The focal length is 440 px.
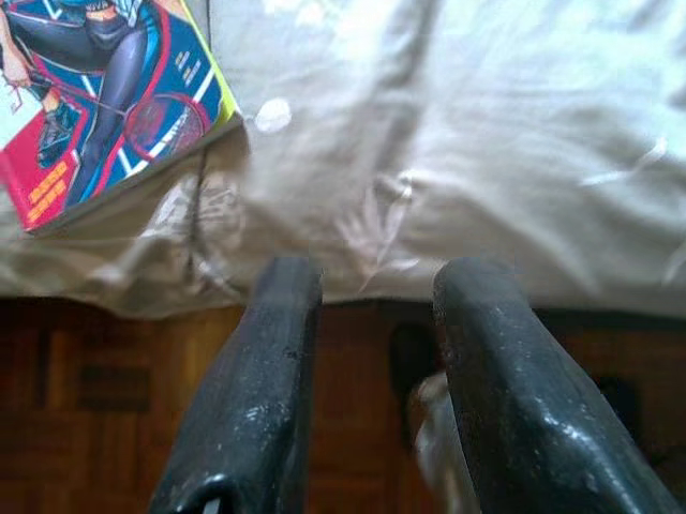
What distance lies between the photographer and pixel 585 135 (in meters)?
0.18

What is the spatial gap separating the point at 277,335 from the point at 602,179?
0.18 m

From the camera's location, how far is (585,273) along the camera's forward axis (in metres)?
0.21

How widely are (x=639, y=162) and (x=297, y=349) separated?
7.33 inches

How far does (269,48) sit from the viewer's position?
0.626 feet

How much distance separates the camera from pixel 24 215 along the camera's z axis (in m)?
0.20

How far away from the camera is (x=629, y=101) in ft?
0.60

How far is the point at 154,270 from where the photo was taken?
0.22m

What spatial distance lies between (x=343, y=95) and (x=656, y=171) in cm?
13.8

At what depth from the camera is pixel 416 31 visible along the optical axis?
0.19 m

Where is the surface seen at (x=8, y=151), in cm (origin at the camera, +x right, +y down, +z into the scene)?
(-15.2, -4.7, 19.4)

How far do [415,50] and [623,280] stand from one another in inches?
5.68

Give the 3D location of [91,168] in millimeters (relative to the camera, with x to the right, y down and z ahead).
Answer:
(-113, -39, 191)

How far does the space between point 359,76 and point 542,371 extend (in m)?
0.16

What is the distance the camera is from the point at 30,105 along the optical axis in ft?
0.63

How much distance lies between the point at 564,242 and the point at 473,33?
10.1 centimetres

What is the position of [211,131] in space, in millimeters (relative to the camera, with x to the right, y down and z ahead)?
(-59, -55, 189)

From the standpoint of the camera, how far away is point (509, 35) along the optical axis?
18.6 centimetres
